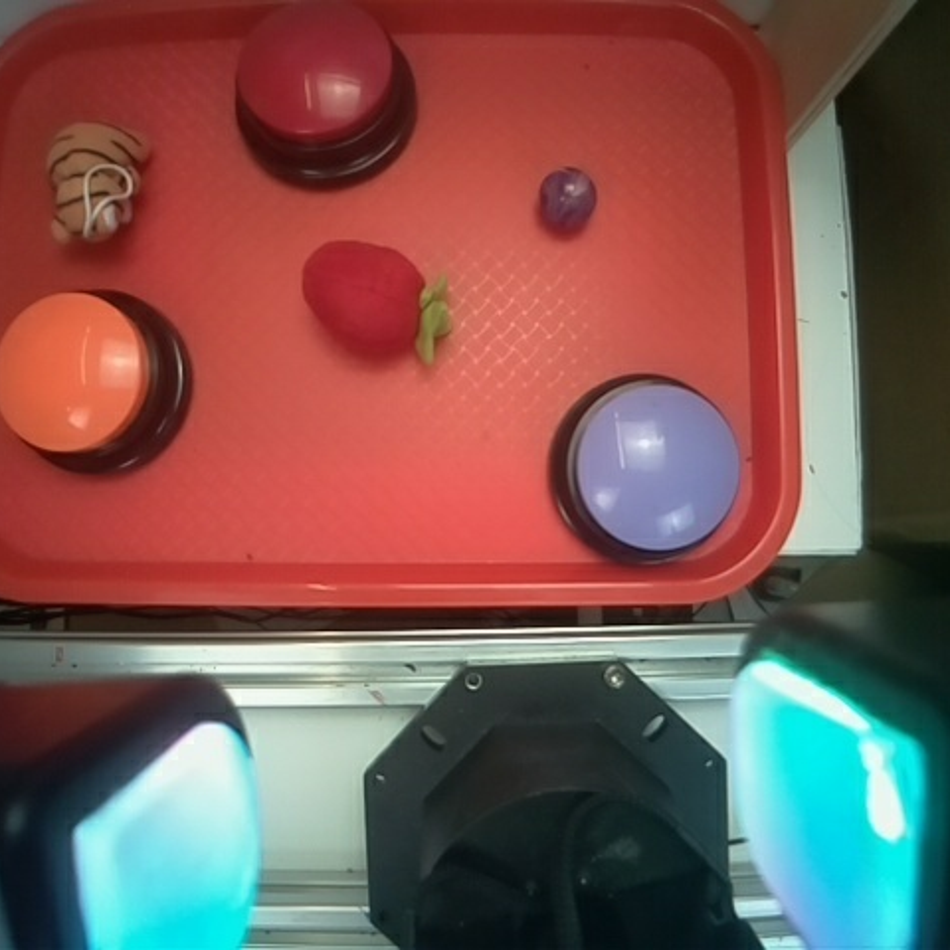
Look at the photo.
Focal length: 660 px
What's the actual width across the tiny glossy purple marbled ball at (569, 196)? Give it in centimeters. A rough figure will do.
2 centimeters
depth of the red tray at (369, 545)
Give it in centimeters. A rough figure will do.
28 centimeters
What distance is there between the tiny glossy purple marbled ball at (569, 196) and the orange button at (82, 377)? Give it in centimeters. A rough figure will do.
21 centimeters
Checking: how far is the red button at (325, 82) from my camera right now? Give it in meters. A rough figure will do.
0.26 meters
